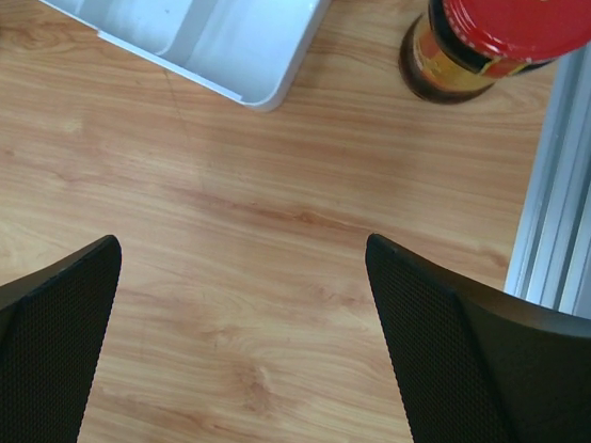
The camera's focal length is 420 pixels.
How far is the jar near (506, 13) laterally from where the fingertips are in inches?
4.1 to the right
How far should you strafe to line up with the white tray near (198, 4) in inches?
1.3 to the left
How far does the arm still need to advance before the fingertips are even with the white tray in inches? Digits only.
8.4
how far forward must the claw go to be level with the jar near (506, 13)
In inches, please. Digits only.
3.0
